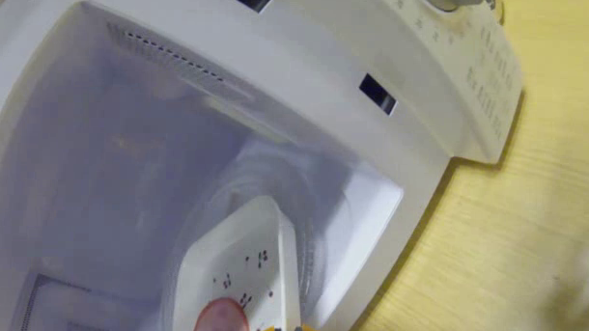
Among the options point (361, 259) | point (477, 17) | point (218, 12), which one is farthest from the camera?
point (361, 259)

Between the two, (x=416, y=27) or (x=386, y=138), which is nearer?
(x=416, y=27)

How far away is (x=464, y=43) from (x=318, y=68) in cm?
6.8

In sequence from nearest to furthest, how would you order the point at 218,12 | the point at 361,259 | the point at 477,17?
the point at 218,12
the point at 477,17
the point at 361,259

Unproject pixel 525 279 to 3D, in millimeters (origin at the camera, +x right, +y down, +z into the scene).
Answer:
(132, 64, 125)

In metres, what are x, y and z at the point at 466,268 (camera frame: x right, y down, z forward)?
(0.106, 0.066, 0.156)

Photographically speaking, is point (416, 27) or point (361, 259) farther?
point (361, 259)

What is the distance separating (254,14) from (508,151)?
0.179 m

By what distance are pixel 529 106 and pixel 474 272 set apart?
0.455ft

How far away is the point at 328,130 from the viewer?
0.132m

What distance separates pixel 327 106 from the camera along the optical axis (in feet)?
0.416

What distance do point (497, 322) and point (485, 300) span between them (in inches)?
0.70

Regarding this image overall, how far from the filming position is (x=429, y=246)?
0.183 metres

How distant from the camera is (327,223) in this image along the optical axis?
0.641ft

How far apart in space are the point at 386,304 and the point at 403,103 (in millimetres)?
144

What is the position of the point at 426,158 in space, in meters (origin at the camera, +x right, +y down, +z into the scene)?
(0.076, -0.007, 0.167)

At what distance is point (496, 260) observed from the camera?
14.5 cm

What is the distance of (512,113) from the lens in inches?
6.07

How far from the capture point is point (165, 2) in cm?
8.3

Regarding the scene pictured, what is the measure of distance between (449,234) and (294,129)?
0.404 ft

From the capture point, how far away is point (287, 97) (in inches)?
4.64

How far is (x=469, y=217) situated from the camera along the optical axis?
173mm
